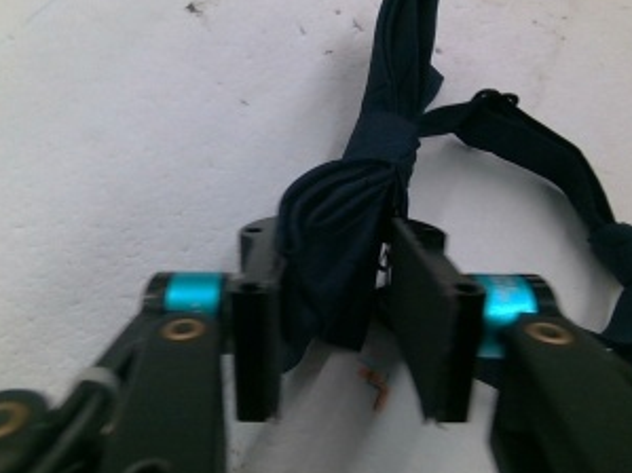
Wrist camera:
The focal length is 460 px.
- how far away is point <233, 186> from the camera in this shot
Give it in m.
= 0.137
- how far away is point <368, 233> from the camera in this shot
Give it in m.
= 0.100
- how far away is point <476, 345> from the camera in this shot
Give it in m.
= 0.074
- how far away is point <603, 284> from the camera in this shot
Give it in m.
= 0.141
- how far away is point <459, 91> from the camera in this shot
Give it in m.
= 0.165
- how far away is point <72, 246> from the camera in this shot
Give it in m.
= 0.122
